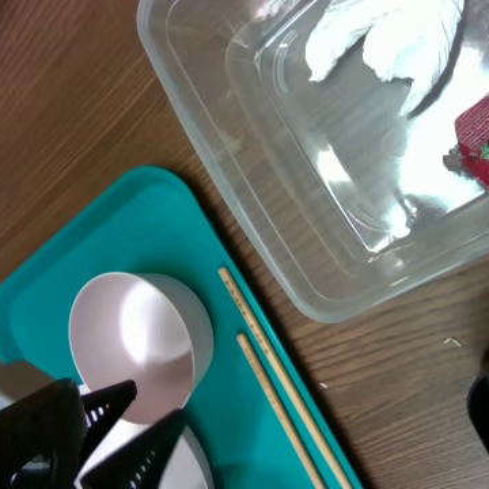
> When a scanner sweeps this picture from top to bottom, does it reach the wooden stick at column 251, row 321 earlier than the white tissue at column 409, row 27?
No.
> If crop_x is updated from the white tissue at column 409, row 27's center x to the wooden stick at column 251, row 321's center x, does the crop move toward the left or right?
Left.
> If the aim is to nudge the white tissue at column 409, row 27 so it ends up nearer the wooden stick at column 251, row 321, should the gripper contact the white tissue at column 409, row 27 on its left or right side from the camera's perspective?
Right.
